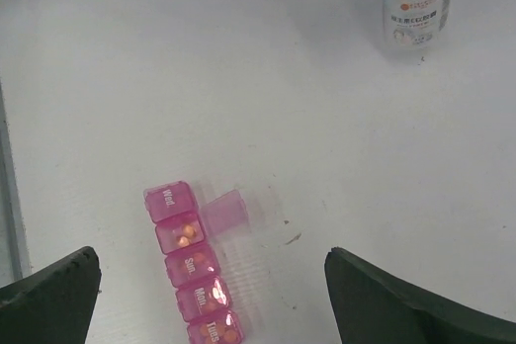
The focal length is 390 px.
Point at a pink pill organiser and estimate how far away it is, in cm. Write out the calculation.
Position in the image: (186, 227)
Edges: (188, 184), (239, 343)
Span in the image = √((239 - 188)² + (343 - 184)²) = 167 px
Real span ≈ 13.6 cm
Distance = focal length · real span / span in the image = 390 · 13.6 / 167 = 31.8 cm
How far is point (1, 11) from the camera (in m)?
0.43
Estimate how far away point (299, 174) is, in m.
0.34
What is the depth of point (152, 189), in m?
0.35
